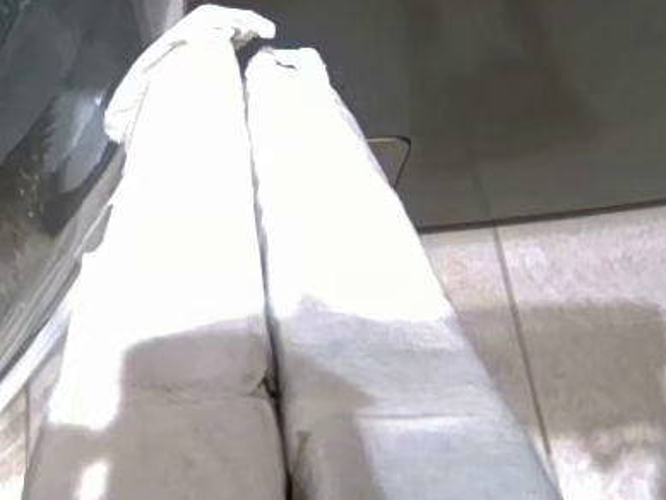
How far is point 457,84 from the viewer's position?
655 mm

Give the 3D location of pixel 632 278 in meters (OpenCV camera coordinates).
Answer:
(0.207, 0.017, 0.841)

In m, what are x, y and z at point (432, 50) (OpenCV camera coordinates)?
(0.053, -0.110, 0.617)

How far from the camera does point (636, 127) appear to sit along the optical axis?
29.22 inches

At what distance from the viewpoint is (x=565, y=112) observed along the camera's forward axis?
2.315 feet

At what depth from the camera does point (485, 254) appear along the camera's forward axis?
836 mm

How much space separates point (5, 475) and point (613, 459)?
397mm

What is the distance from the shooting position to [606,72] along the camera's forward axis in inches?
26.43

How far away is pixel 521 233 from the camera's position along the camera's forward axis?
33.29 inches

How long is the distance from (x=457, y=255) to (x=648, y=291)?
13.2cm

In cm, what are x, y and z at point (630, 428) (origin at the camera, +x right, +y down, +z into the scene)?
(19.1, 11.5, 79.3)

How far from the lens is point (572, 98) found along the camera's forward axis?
0.69m

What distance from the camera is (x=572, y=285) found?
832mm

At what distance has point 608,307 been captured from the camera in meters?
0.83
